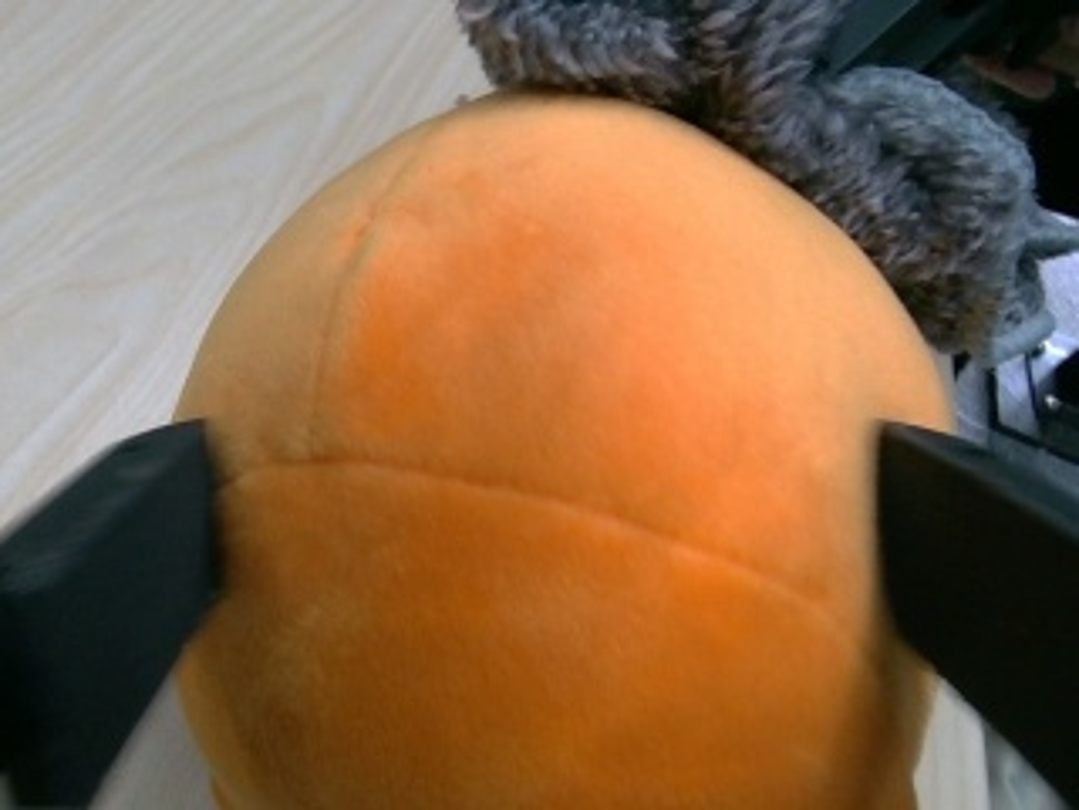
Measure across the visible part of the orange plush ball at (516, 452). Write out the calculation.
Real span ≈ 7.6 cm
Edges: (220, 452), (868, 452)
Span in pixels = 868 - 220 = 648 px
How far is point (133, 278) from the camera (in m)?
0.203
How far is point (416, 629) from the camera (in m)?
0.076
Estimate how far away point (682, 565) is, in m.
0.074
